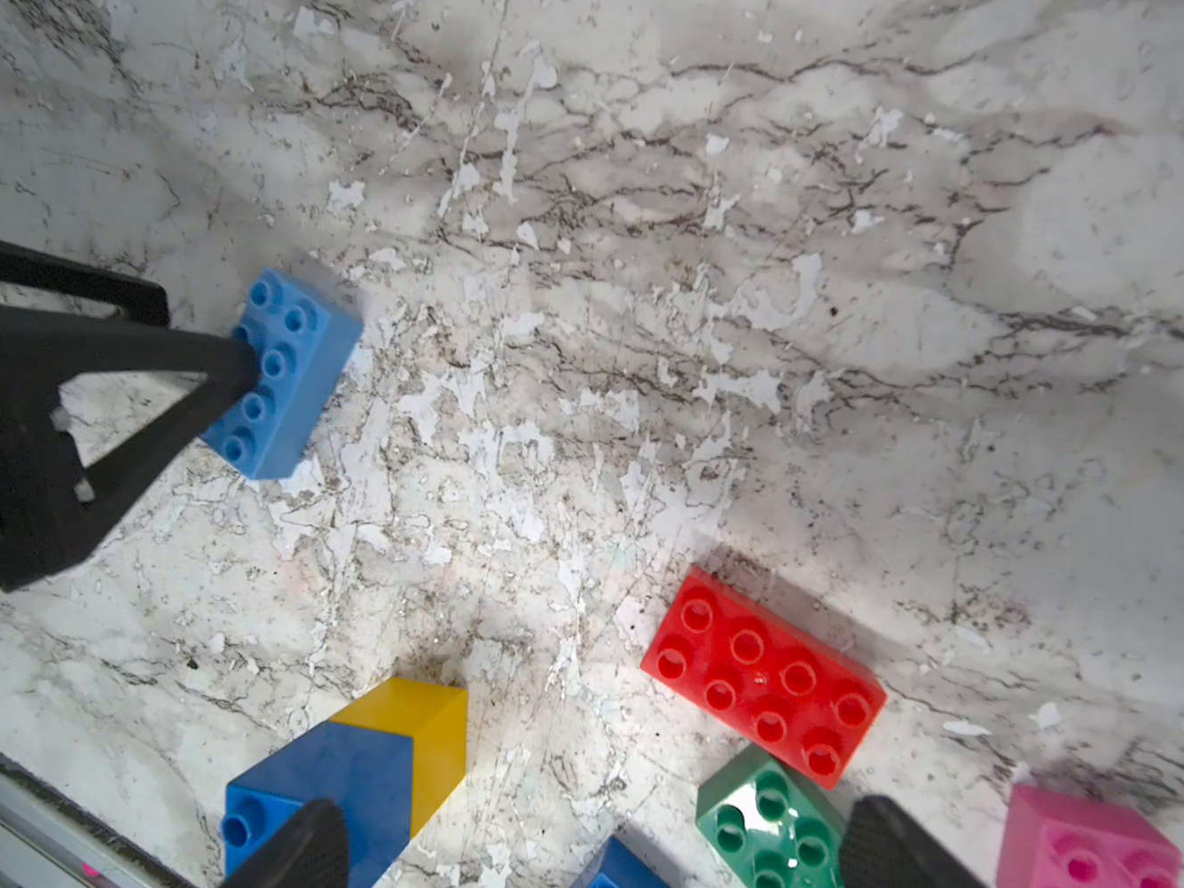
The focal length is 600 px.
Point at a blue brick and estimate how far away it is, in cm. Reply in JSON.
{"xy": [348, 765], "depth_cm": 16.4}
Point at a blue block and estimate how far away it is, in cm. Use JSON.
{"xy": [301, 336], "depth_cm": 19.7}
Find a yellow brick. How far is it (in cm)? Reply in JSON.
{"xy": [419, 710], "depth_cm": 20.0}
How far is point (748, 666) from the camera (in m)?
0.176
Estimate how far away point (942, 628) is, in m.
0.180
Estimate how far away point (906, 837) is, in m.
0.085
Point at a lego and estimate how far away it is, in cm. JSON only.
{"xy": [798, 698], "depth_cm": 17.4}
